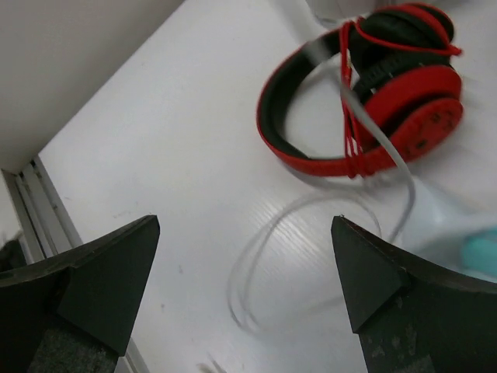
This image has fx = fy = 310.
Would a small move of the gripper to the camera's left take it farther from the earcup at 422,85?

yes

Which side of the image centre is crowded by the red headphones at 401,50, right or left?

right

Suppose someone pokes the red headphones at 401,50 so it slides right in the picture; does it go away from the centre or toward the centre of the frame?

away from the centre

Would a person facing the camera need to reach to their right to get the earcup at 422,85?

no

